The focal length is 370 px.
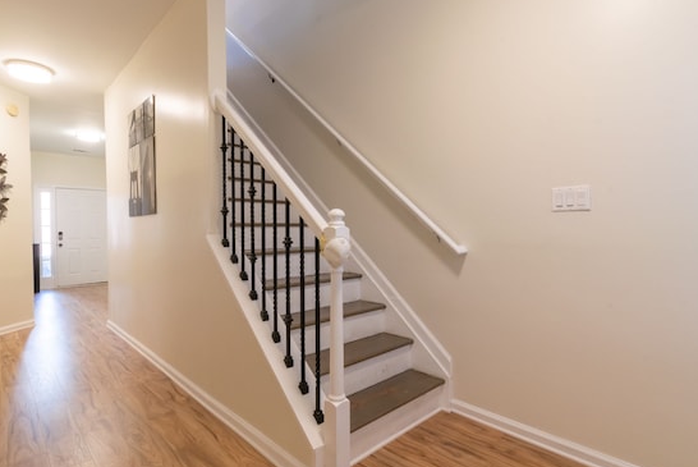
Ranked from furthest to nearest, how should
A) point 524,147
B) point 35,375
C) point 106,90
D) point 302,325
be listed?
point 106,90 > point 35,375 > point 524,147 > point 302,325

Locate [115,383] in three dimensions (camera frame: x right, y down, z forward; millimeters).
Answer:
(-1582, 1013, 2416)

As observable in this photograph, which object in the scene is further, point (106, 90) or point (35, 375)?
point (106, 90)

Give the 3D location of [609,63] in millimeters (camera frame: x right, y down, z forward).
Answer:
(1090, -714, 1583)

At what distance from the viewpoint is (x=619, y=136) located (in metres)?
1.57

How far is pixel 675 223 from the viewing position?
1.46 meters

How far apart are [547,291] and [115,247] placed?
3640 mm

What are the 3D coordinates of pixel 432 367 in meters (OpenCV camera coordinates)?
(0.49, 0.78, 2.15)

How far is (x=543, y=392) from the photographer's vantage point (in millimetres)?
1793

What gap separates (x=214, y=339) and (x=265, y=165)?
1.03 meters

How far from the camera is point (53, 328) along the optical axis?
12.5 feet

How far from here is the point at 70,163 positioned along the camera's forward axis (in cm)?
673

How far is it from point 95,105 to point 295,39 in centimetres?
269

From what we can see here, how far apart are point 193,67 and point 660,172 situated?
2.39 m

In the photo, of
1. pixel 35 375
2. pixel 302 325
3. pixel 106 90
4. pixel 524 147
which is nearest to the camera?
pixel 302 325

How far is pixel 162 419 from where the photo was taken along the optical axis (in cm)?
197

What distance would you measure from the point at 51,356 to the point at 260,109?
2.82 m

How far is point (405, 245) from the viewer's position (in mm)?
2323

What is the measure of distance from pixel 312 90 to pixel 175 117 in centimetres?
108

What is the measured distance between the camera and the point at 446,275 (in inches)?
84.1

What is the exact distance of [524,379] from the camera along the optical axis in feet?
6.08

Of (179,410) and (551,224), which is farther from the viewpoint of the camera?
(179,410)

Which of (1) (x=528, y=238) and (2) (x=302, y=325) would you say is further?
(1) (x=528, y=238)
